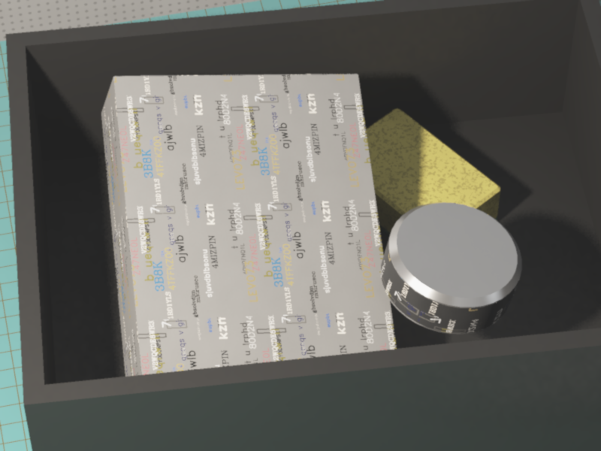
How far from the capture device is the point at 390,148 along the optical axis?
1422 mm

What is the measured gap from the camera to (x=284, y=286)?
1291mm

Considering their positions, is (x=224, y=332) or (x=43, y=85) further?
(x=43, y=85)

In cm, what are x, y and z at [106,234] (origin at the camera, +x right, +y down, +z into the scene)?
(-13.4, 0.6, 142.3)

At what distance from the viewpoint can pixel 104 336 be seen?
4.492 feet

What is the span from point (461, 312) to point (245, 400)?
0.148 meters

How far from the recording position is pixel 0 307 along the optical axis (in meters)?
1.388

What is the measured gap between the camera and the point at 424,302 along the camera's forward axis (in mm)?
1267

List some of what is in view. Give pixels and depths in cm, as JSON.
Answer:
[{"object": "can", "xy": [451, 267], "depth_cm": 127.6}]

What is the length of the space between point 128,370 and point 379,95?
0.294m

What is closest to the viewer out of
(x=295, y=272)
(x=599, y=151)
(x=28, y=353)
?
(x=28, y=353)

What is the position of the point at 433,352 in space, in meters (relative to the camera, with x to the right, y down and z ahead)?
(0.078, 0.075, 1.217)

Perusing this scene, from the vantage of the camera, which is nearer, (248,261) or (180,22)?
(248,261)

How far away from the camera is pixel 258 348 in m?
1.272

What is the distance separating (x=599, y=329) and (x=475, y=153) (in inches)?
10.71

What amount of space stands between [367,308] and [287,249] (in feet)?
0.206

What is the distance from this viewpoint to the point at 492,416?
49.81 inches

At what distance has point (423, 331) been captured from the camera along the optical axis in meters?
1.371
